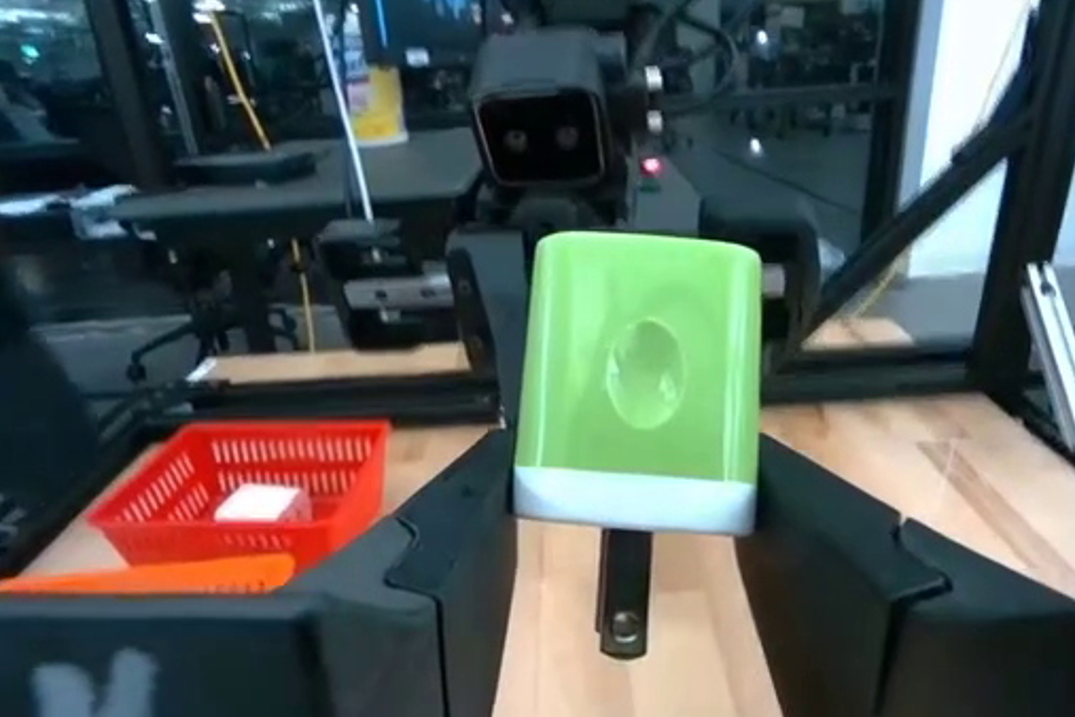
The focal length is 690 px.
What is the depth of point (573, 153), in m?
0.247
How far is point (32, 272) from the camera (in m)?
3.258
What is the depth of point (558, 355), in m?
0.088
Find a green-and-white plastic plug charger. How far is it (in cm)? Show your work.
Location: (637, 423)
Edges: (631, 529), (654, 235)
Size in the image = √((654 − 631)² + (529 − 235)²) = 295 px
Actual size ≈ 3.8 cm
Depth = focal length × actual size ÷ size in the image = 690 × 3.8 ÷ 295 = 8.9 cm
